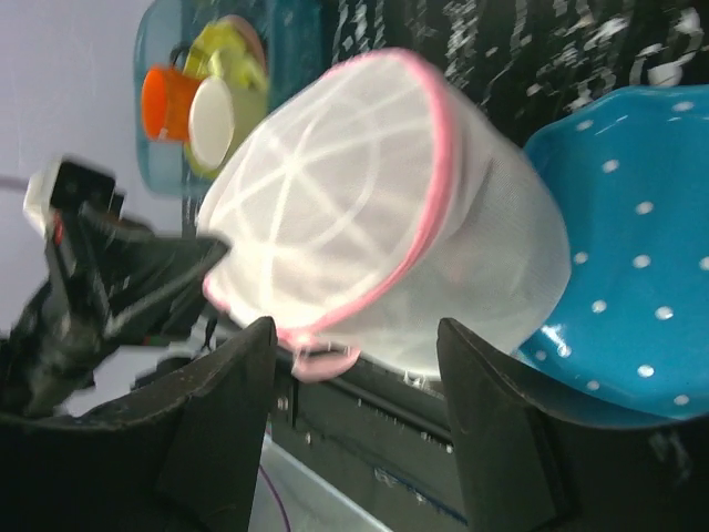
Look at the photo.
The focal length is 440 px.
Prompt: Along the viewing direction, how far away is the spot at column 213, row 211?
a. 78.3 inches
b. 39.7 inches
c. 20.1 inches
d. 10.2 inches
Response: d. 10.2 inches

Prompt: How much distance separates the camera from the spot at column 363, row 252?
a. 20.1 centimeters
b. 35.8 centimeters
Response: a. 20.1 centimeters

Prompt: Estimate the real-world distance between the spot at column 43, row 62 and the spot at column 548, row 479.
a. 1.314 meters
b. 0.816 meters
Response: b. 0.816 meters

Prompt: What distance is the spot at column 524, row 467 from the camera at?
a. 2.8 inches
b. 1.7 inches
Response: a. 2.8 inches

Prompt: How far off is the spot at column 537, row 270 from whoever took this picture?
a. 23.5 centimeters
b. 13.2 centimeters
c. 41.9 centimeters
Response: a. 23.5 centimeters

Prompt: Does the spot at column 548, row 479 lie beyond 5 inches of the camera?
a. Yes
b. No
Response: b. No

